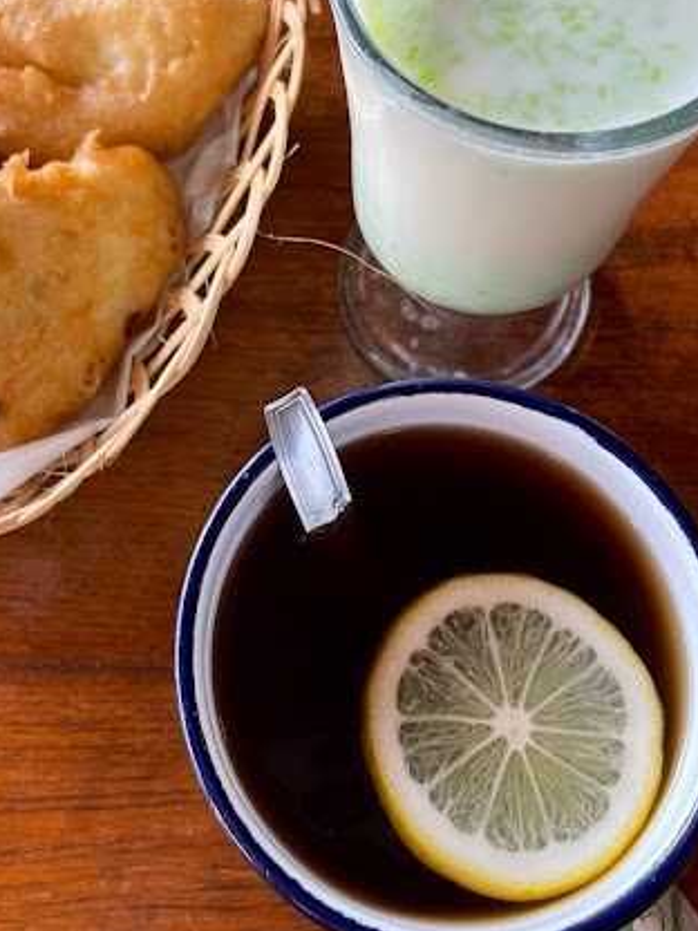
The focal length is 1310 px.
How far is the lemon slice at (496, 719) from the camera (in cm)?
22.3
